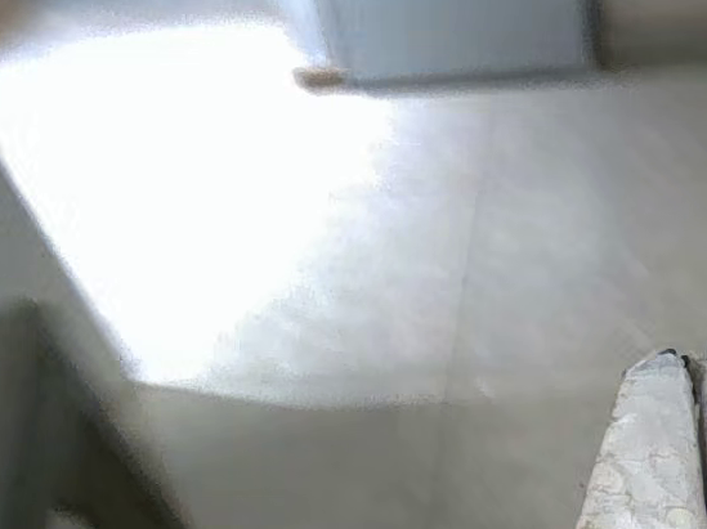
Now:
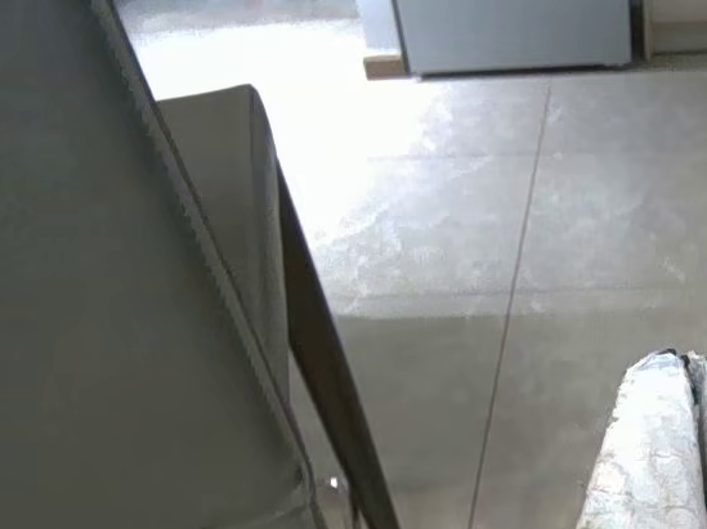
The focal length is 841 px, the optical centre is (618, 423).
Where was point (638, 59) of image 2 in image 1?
[597, 65]
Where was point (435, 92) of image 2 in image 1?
[375, 108]
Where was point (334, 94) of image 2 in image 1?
[261, 112]
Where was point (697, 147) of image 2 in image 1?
[662, 176]
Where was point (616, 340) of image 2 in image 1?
[573, 432]
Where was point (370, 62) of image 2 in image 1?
[301, 73]
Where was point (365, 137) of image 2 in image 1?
[295, 166]
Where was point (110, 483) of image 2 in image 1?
out of view
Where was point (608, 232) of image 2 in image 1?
[565, 287]
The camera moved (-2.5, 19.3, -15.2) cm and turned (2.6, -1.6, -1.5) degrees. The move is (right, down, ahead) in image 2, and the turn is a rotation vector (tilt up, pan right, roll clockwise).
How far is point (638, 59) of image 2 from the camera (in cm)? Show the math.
Same point in image 1: (597, 65)
Lens distortion: small
With the camera's turn undone = (597, 65) rotated by (-2.6, 1.6, 1.5) degrees = (629, 109)
Parallax in y = 109 - 59 = 50 px
Pixels from centre = 109 - 423 = -314 px
Depth = (focal length * move down - pixels from centre * move ahead) / parallax = (841 * 19.3 - (-314) * (-15.2)) / 50 = (16231.3 - 4772.8) / 50 = 11458.5 / 50 = 229.2 cm
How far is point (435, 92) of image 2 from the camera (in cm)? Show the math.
Same point in image 1: (375, 108)
Lens distortion: small
With the camera's turn undone = (375, 108) rotated by (-2.6, 1.6, 1.5) degrees = (411, 147)
Parallax in y = 147 - 92 = 55 px
Pixels from centre = 147 - 423 = -276 px
Depth = (focal length * move down - pixels from centre * move ahead) / parallax = (841 * 19.3 - (-276) * (-15.2)) / 55 = (16231.3 - 4195.2) / 55 = 12036.1 / 55 = 218.8 cm
